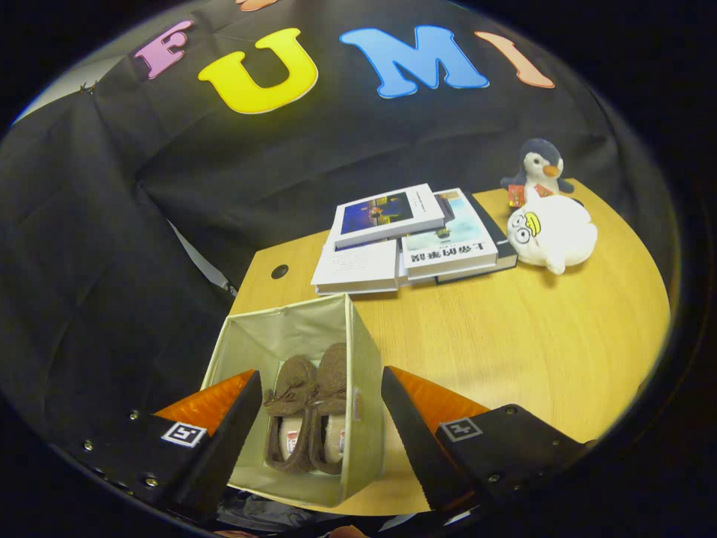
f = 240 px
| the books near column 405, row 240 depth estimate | 467 mm |
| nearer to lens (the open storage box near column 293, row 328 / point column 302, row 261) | the open storage box near column 293, row 328 |
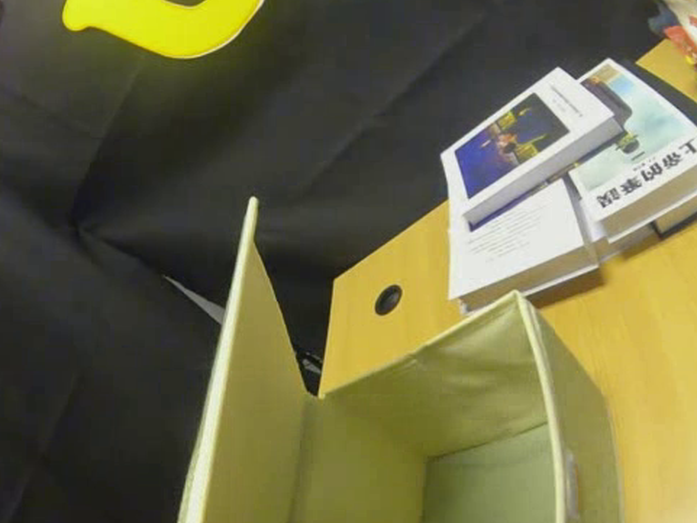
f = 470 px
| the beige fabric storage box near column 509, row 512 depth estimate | 316 mm |
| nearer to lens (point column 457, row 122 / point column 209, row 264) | point column 457, row 122 |
